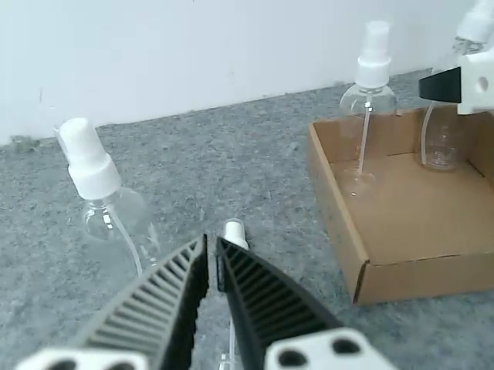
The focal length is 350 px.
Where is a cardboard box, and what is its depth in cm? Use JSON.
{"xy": [422, 243], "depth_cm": 35.5}
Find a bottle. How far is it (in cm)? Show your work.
Position in the image: (369, 102)
Edges: (339, 106), (395, 111)
Size in the image = sqrt((395 - 339)**2 + (111 - 106)**2) = 56 px
Real size ~ 5.5 cm
Distance = focal length * real size / size in the image = 350 * 5.5 / 56 = 34.4 cm
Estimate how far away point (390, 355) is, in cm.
27.0
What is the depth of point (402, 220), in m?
0.378
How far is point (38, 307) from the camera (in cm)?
34.4
